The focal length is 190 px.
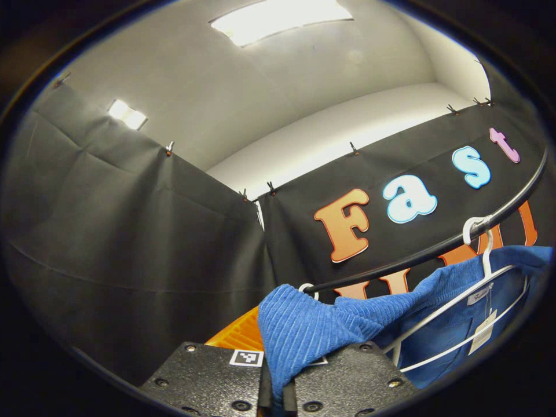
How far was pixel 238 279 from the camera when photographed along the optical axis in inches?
26.56

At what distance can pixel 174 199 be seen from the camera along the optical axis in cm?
63.2

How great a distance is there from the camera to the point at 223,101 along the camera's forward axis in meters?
1.549

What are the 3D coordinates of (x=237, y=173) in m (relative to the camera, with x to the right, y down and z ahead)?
(-0.515, -0.503, 2.262)

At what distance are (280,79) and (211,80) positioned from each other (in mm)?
697

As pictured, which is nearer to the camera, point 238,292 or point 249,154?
point 238,292

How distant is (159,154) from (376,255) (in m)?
1.014

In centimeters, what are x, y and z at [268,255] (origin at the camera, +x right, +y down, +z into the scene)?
(-5.0, 27.3, 92.8)

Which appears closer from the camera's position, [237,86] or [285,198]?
[285,198]

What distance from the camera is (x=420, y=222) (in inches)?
21.91

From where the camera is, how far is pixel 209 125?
1.818m

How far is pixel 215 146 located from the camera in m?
2.170

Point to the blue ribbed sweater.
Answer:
(308, 330)

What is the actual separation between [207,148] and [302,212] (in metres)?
1.851

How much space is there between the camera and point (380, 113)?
56.64 inches

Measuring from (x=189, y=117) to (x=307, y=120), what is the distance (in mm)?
1383

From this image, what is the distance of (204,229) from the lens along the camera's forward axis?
68.8 centimetres

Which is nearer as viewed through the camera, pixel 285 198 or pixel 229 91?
pixel 285 198
